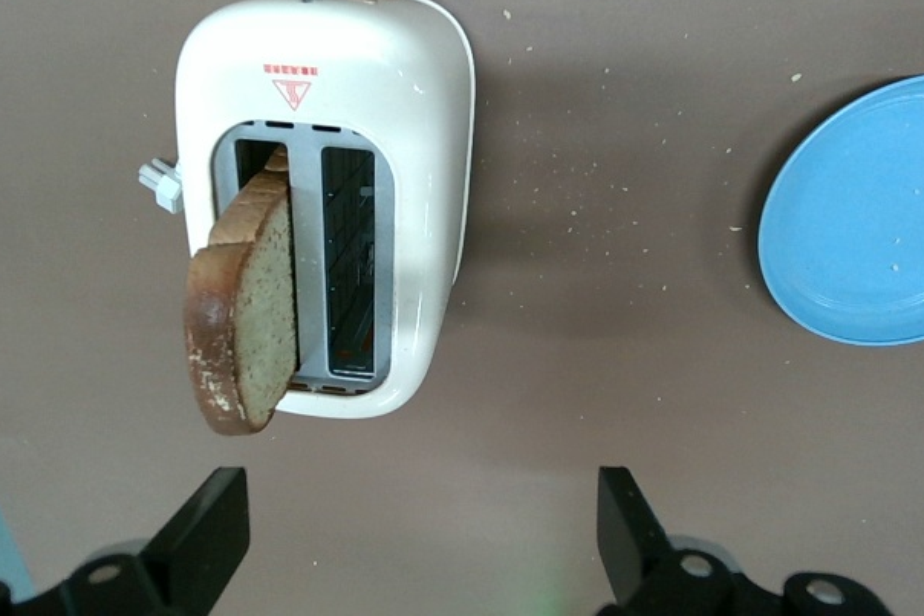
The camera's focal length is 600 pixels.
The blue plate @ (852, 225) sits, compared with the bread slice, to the right in the photo.
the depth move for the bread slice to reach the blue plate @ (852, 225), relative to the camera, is farther
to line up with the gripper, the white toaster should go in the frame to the right.
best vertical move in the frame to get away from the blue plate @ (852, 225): down
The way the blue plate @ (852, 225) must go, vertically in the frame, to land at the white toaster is up.
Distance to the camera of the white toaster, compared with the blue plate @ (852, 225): closer.
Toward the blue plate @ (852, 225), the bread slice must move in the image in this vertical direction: up.
